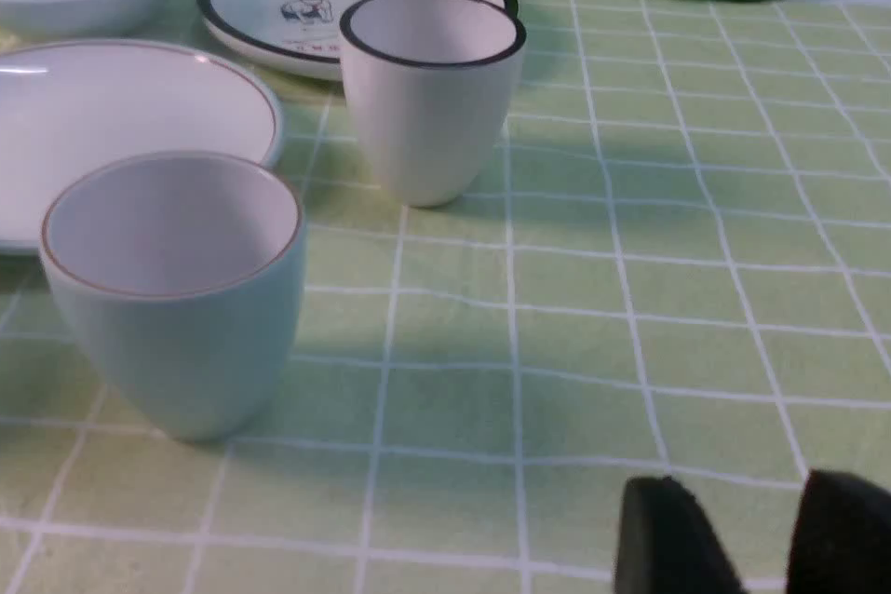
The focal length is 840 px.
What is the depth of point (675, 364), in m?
0.321
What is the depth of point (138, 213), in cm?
27.1
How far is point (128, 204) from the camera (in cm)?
26.8
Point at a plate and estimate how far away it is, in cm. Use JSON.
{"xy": [51, 109], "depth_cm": 41.5}
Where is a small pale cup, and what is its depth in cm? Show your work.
Position in the image: (176, 230)
Edge pixels: (172, 152), (172, 436)
Size in the image = 436 − 152 = 284 px
True size ≈ 9.0 cm
Distance = focal length × true size ÷ size in the image = 840 × 9.0 ÷ 284 = 26.6 cm
